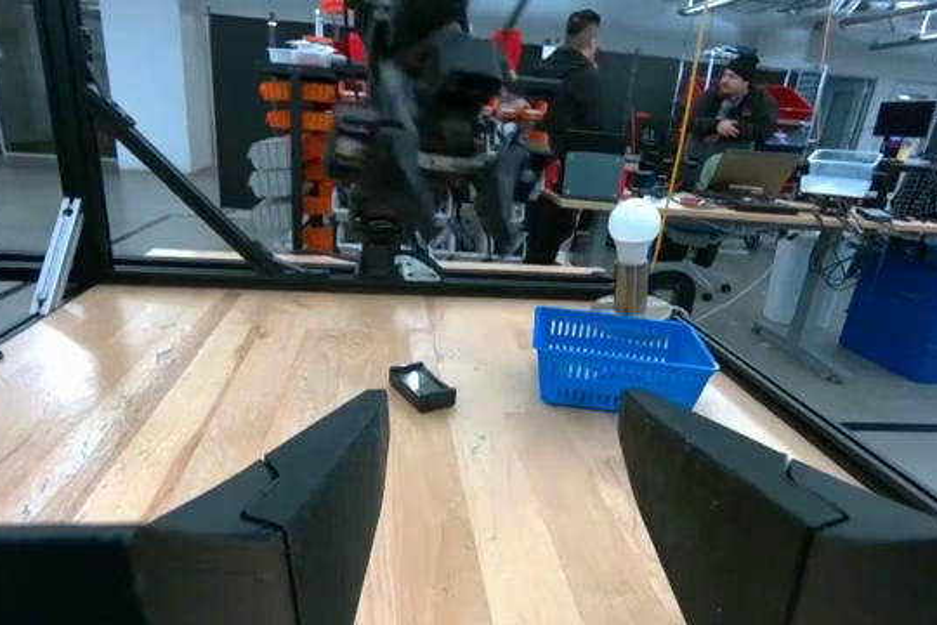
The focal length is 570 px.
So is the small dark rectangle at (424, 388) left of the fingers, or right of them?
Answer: left
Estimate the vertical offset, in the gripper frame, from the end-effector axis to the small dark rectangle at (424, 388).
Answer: 6.7 in down
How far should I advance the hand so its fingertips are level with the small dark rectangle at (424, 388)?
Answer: 13.0 in
